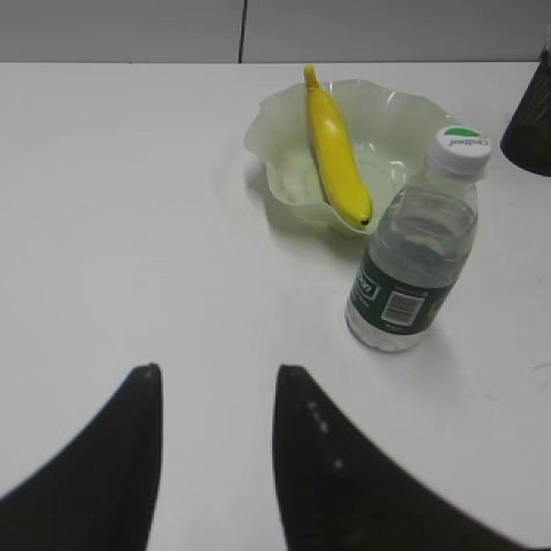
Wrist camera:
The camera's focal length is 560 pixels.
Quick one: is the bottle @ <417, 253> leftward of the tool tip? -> no
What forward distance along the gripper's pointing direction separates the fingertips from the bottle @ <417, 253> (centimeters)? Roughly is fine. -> 23cm
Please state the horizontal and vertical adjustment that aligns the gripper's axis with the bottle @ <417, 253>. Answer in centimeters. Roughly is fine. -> right: 13cm; down: 5cm
